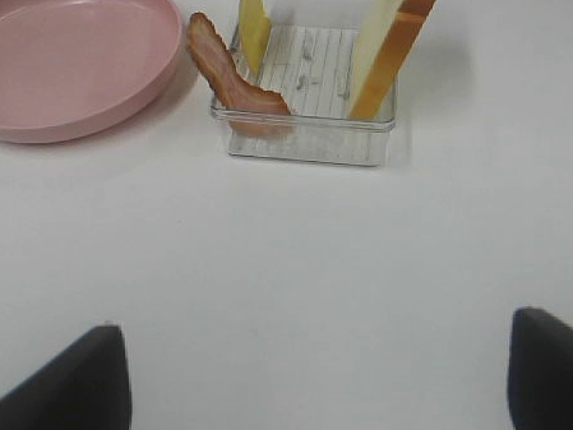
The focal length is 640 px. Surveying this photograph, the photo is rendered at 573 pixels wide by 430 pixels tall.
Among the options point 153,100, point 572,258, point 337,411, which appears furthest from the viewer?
point 153,100

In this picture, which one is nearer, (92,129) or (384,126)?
(384,126)

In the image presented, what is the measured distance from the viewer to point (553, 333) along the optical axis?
0.344 ft

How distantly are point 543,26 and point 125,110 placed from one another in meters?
0.37

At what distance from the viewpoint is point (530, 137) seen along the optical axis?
48.1cm

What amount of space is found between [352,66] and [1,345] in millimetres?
325

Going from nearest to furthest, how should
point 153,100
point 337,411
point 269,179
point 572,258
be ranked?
1. point 337,411
2. point 572,258
3. point 269,179
4. point 153,100

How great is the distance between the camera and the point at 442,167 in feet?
1.53

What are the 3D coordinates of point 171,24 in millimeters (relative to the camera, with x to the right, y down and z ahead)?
(-100, -165, 555)

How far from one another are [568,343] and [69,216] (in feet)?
1.31

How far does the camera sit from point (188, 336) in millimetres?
389

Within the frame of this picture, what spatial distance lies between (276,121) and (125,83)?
15.8 centimetres

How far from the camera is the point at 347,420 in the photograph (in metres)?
0.35

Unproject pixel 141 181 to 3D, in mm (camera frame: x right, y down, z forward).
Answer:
(-106, -24, 468)

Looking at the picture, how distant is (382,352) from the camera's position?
37.6 centimetres

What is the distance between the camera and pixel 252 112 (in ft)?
1.47

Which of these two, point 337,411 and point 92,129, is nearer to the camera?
point 337,411

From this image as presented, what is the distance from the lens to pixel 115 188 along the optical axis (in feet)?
1.53

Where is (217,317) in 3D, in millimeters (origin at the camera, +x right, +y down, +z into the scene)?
(-42, 63, 396)

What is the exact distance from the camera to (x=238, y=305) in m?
0.40

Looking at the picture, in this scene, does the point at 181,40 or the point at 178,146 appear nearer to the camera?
the point at 178,146

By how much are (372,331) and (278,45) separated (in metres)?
0.29

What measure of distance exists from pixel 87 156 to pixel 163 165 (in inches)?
2.34
